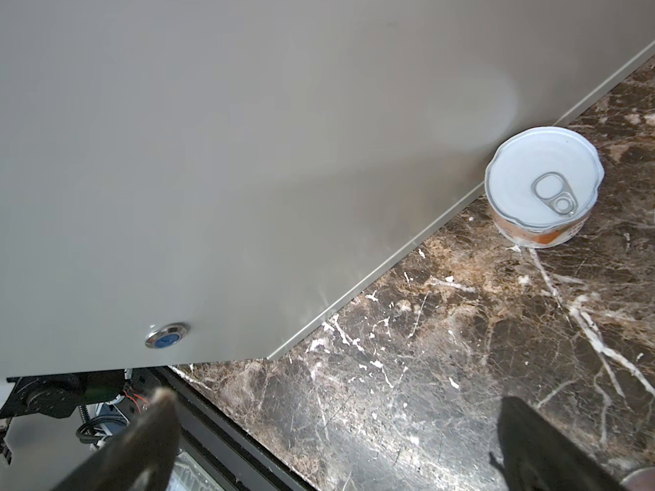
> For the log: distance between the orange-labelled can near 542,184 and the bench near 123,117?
Around 25.8 cm
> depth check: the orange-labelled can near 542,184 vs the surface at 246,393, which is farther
The surface at 246,393
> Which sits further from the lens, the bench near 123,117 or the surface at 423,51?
The surface at 423,51
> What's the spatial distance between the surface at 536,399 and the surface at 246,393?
Around 30.2 cm
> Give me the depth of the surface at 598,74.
Around 25.2 cm
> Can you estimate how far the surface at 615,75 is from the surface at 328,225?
Around 27.0 cm
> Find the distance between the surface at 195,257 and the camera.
Around 19.1 cm
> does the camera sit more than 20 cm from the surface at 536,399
Yes
